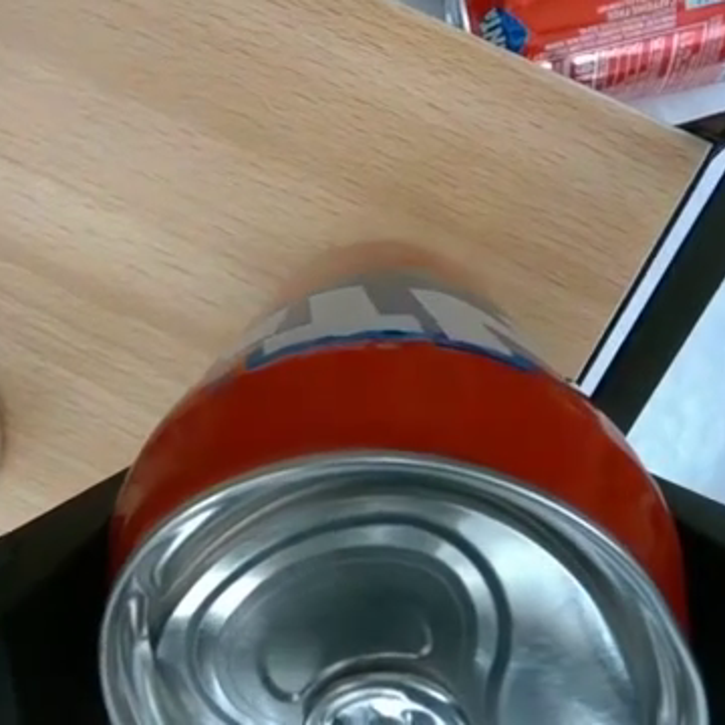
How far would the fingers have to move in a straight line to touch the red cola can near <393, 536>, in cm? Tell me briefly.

The distance separating the red cola can near <393, 536> from the fingertips is 4.6 centimeters.

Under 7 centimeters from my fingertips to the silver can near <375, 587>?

Yes

